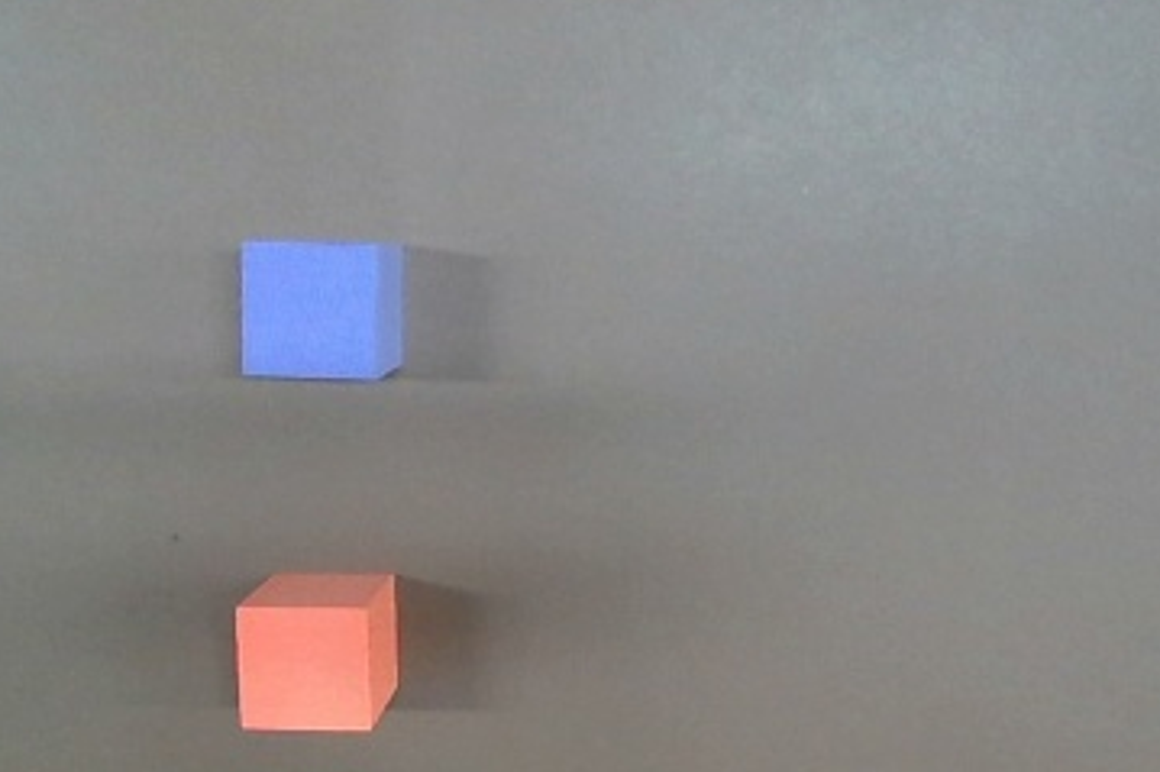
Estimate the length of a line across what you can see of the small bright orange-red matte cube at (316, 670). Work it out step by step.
Physical span ~ 7.3 cm
Edges: (316, 576), (316, 728)
Apparent span = 728 - 576 = 152 px
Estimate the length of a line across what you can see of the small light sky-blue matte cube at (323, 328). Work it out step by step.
Physical span ~ 6.0 cm
Edges: (323, 243), (323, 379)
Apparent span = 379 - 243 = 136 px
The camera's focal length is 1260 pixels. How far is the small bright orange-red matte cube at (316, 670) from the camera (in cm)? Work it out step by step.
Depth = focal length * physical span / apparent span = 1260 * 7.3 / 152 = 60.5 cm
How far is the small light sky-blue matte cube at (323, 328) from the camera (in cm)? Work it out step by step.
Depth = focal length * physical span / apparent span = 1260 * 6.0 / 136 = 55.6 cm
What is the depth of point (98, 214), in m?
0.61
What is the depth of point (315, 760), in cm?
65.7
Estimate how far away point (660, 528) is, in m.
0.63
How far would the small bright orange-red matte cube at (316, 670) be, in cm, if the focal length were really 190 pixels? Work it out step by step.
Depth = focal length * physical span / apparent span = 190 * 7.3 / 152 = 9.1 cm
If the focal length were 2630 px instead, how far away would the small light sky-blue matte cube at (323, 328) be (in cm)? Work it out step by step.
Depth = focal length * physical span / apparent span = 2630 * 6.0 / 136 = 116.0 cm
